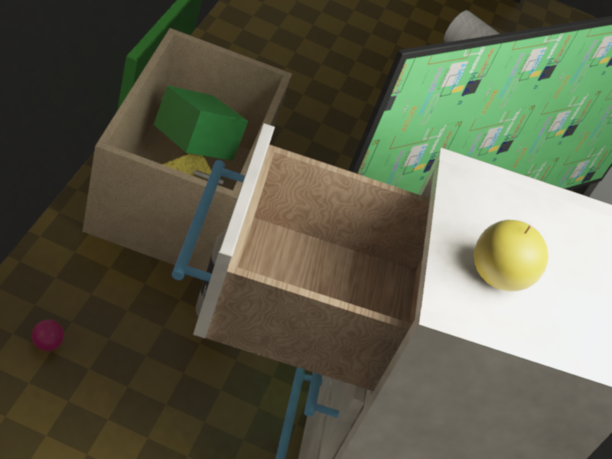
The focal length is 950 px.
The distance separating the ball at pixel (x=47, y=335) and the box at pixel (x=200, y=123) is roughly 0.36 m.
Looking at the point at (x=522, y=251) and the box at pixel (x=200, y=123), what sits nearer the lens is the point at (x=522, y=251).
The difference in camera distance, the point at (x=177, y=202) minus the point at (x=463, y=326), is 0.47 m.
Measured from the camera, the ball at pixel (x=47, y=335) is 1.20 m away.
